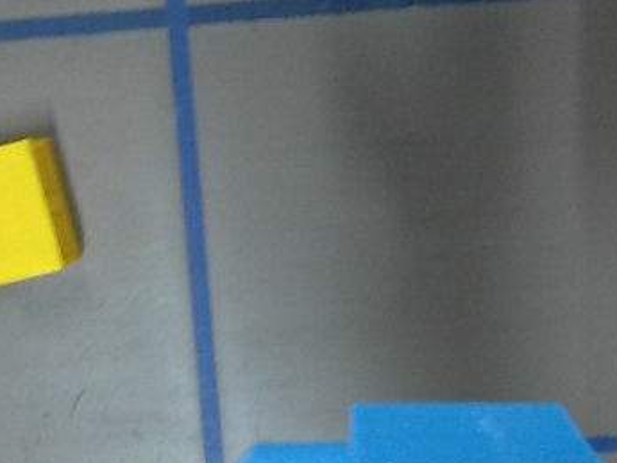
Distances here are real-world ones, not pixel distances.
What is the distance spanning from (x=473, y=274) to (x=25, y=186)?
228 millimetres

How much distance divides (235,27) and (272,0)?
0.023 meters

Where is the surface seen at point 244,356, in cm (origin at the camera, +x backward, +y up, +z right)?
(-44.1, -6.7, -3.4)

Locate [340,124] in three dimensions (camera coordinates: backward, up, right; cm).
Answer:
(-42.6, 5.5, 1.7)

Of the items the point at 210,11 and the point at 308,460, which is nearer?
the point at 308,460

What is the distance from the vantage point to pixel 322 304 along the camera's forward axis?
438 millimetres

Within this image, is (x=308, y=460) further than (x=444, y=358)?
No

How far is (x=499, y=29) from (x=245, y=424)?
0.246 meters

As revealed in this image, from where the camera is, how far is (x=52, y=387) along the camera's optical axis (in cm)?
44.3

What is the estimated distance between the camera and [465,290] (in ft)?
1.433

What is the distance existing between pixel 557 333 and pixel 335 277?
12.3 cm

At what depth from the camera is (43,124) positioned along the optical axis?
0.426 meters

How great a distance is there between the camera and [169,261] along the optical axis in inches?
17.12

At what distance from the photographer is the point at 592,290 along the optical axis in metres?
0.437

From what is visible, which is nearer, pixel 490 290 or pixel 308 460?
pixel 308 460

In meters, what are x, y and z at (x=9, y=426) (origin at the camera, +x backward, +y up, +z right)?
(-0.446, -0.104, -0.159)

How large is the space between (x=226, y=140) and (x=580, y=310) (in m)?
0.208

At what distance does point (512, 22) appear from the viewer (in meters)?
0.420

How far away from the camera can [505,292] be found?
1.433ft

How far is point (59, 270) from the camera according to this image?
0.436 meters

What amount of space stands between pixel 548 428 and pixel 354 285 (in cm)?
30.9
